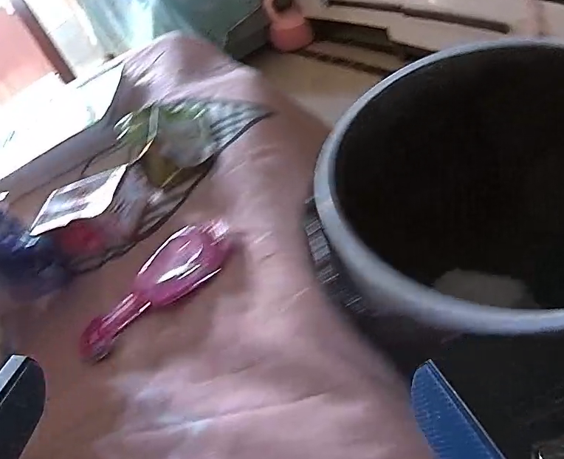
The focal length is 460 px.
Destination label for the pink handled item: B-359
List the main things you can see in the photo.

Dark bin, pink handled item, packets, pinkish cloth

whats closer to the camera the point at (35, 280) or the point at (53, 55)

point at (35, 280)

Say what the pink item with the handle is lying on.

A pinkish cloth surface

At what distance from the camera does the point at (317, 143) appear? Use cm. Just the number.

32.3

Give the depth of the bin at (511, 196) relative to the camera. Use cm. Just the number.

28.3

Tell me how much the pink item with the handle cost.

Can't tell from the photo

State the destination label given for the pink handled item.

The destination label for the pink handled item is B-359.

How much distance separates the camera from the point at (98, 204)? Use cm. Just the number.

28.4

